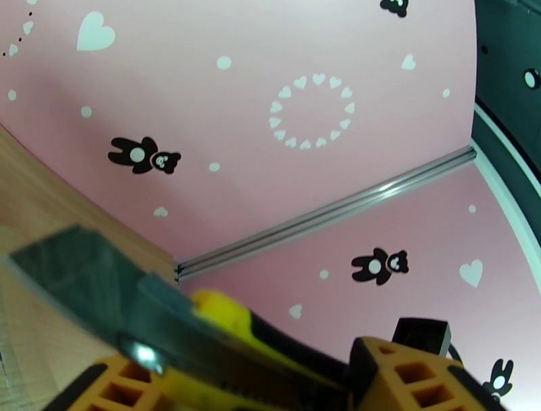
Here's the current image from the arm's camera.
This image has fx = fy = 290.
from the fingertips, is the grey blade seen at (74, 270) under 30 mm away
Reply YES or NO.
NO

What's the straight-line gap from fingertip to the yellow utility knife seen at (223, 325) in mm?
46

